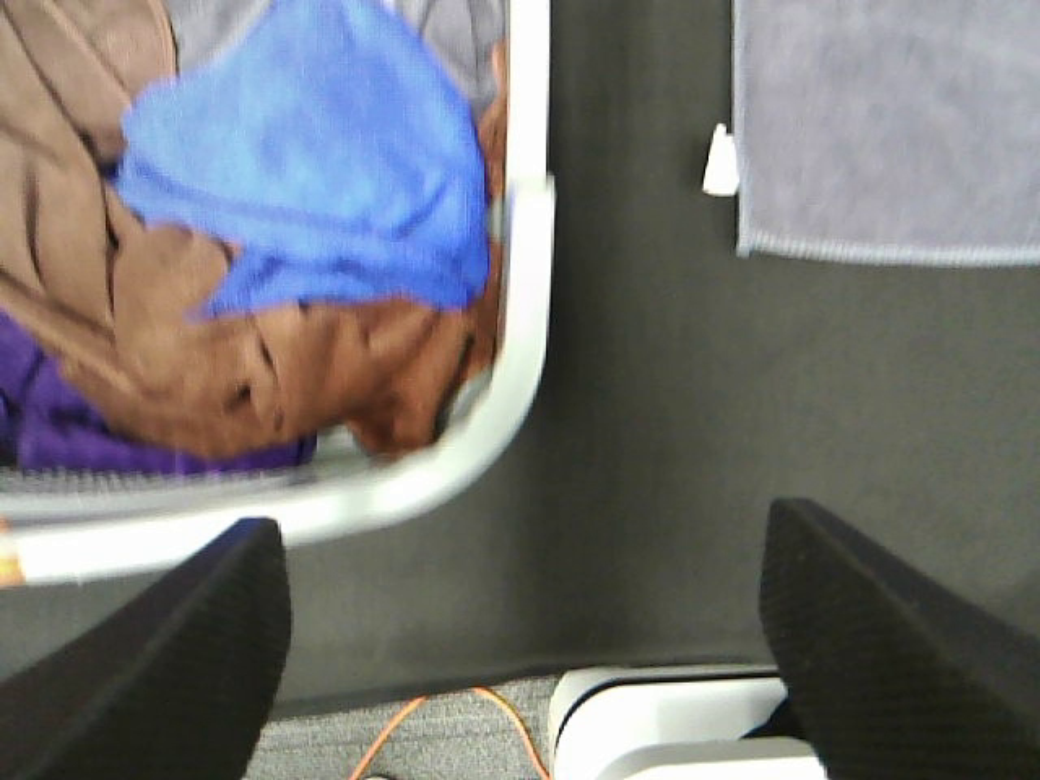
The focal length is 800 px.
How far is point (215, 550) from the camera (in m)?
0.104
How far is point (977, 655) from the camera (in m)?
0.077
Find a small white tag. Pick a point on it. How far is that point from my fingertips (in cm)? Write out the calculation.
Where the fingertips would meet: at (516, 565), depth: about 12.1 cm
Small white tag: at (720, 171), depth: about 38.7 cm
Ahead = object depth - fingertip depth = 38.7 - 12.1 = 26.6 cm
Right of the fingertips: about 9.8 cm
Down from the fingertips: about -12.0 cm
Straight-line distance = sqrt(ahead^2 + right^2 + down^2) = sqrt(26.6^2 + 9.8^2 + (-12.0)^2) = 30.8 cm
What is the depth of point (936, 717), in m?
0.076
